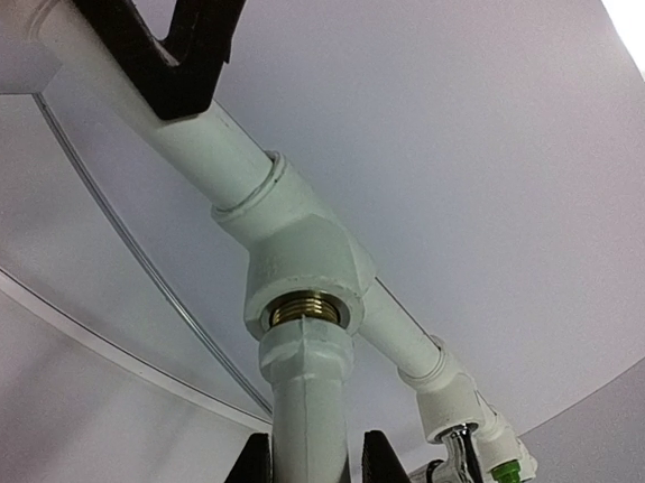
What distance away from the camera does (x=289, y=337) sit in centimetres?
9.9

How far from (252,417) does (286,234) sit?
58.4cm

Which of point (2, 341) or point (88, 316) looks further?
point (88, 316)

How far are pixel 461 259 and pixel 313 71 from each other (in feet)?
1.244

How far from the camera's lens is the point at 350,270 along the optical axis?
0.119m

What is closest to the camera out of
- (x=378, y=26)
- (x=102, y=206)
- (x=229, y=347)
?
(x=378, y=26)

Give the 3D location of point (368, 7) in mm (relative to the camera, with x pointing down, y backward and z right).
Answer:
(-353, -507, 70)

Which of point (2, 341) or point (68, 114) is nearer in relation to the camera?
point (2, 341)

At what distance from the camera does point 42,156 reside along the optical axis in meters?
0.519

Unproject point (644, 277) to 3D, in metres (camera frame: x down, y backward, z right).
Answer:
(0.065, -0.573, 0.631)

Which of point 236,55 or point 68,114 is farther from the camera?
point 68,114

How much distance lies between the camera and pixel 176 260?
653 millimetres

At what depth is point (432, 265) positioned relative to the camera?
0.614m

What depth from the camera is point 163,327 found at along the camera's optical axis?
0.581 m

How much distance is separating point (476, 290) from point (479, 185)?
0.179 meters

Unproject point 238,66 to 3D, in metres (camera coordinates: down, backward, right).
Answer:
(-0.274, -0.554, -0.131)

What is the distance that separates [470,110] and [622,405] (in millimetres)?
647

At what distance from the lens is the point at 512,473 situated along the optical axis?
0.273 meters

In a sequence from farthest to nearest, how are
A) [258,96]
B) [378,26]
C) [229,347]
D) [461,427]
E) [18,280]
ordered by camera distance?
[229,347] > [258,96] > [378,26] > [18,280] > [461,427]

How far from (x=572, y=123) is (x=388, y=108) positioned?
0.310 m

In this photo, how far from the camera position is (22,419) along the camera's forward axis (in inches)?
11.49

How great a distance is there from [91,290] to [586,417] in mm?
936

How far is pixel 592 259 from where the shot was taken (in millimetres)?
578
